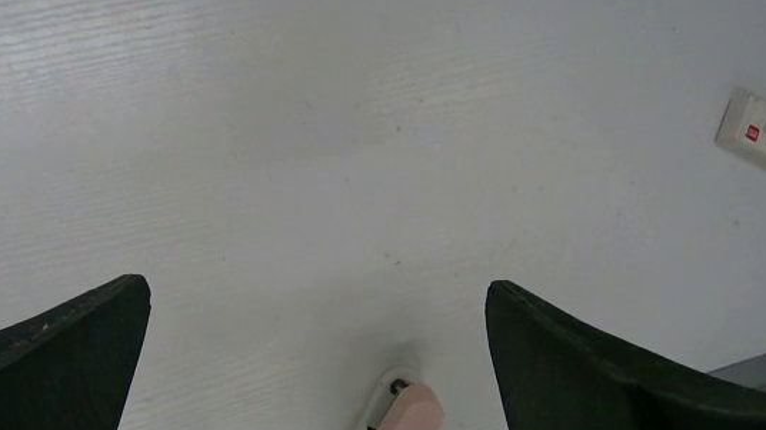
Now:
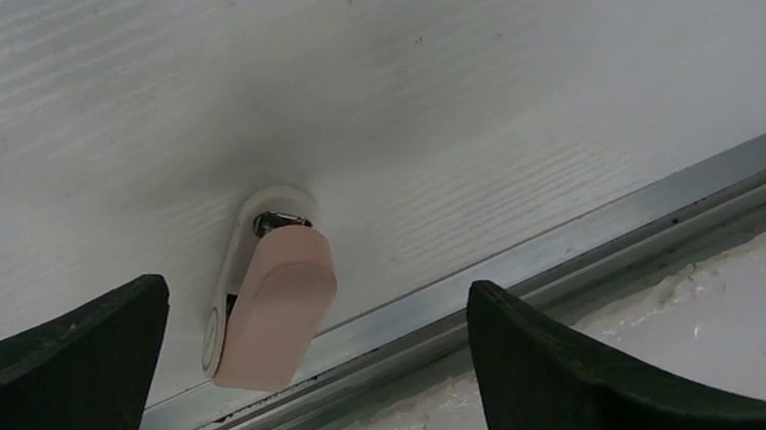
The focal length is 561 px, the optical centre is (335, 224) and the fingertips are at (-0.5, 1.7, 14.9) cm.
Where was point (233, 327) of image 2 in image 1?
out of view
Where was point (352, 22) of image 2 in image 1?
[456, 284]
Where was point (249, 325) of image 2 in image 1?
out of view
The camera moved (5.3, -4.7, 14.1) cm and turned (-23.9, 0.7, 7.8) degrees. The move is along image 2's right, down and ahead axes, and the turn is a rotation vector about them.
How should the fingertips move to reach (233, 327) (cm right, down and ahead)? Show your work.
Match in image 1: out of view, so can't triangulate
Estimated depth ≈ 16.0 cm
Right of the camera = (x - centre x) × depth / focal length = (233 - 335) × 16.0 / 561 = -2.9 cm
Down from the camera = (y - centre y) × depth / focal length = (327 - 224) × 16.0 / 561 = 2.9 cm
Offset = (right, down, depth) - fingertips = (-2.9, 2.9, 16.0) - (-0.5, 1.7, 14.9) = (-2.4, 1.2, 1.1) cm
Is that point where the fingertips would close? maybe
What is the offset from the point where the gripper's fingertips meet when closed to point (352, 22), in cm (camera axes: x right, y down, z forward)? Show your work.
Match in image 1: (456, 284)
Lens distortion: small
With the camera's turn undone = (456, 284) rotated by (23.9, -0.7, -7.8) degrees = (445, 27)
Shift in x = 445 - 352 = 93 px
Pixels from centre = 445 - 335 = 110 px
Depth = (focal length × move right - pixels from centre × move ahead) / shift = (561 × 5.3 - 110 × 14.1) / 93 = (2973.3 - 1551) / 93 = 1422.3 / 93 = 15.3 cm
Right of the camera = (x - centre x) × depth / focal length = (352 - 335) × 15.3 / 561 = 0.5 cm
Down from the camera = (y - centre y) × depth / focal length = (22 - 224) × 15.3 / 561 = -5.5 cm
Offset = (right, down, depth) - fingertips = (0.5, -5.5, 15.3) - (-0.5, 1.7, 14.9) = (1.0, -7.2, 0.4) cm
Is that point where the fingertips would close? no
